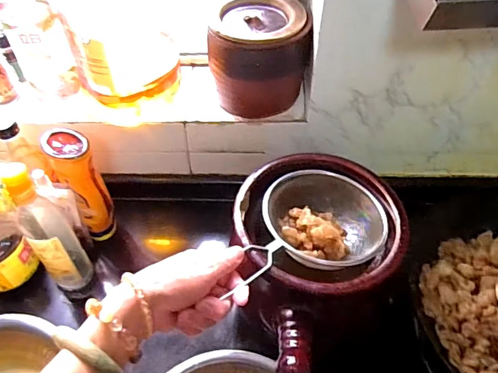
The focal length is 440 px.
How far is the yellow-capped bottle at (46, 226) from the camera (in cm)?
62.4
